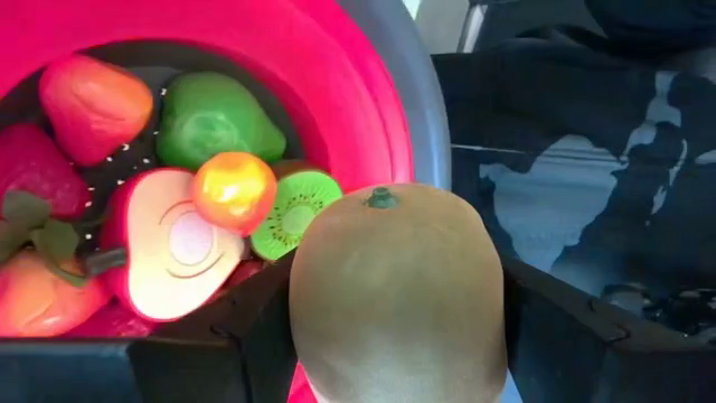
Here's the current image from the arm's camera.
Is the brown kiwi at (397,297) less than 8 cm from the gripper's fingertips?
yep
